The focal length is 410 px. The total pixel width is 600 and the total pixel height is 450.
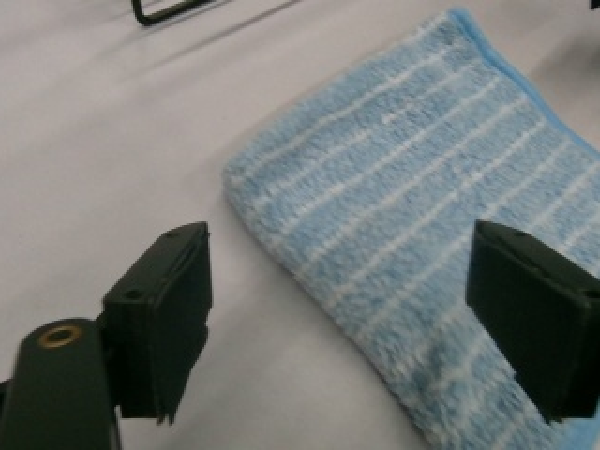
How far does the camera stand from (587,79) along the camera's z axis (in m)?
0.24

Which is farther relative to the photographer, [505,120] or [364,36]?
[364,36]

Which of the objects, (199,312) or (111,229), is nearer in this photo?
(199,312)

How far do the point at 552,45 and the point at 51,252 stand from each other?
294mm

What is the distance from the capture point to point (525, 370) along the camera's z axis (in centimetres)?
8.4

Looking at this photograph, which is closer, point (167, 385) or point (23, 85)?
point (167, 385)

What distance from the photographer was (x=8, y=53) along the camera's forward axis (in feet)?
0.59

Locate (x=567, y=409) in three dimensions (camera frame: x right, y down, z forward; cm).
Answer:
(4.9, 3.4, 7.5)

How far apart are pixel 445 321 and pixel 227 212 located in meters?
0.09

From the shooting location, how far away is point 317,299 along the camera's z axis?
14.4 cm

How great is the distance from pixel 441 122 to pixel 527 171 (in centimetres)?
4.2

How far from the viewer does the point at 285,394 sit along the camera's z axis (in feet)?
0.44

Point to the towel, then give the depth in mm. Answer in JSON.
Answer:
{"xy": [450, 233], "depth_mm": 156}

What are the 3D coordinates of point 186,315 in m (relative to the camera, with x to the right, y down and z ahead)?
(-0.022, 0.018, 0.080)

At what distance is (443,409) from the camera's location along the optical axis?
133 millimetres

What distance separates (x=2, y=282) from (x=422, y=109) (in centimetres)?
17.3

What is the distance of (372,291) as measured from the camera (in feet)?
0.47

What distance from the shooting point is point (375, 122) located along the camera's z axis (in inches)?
6.63
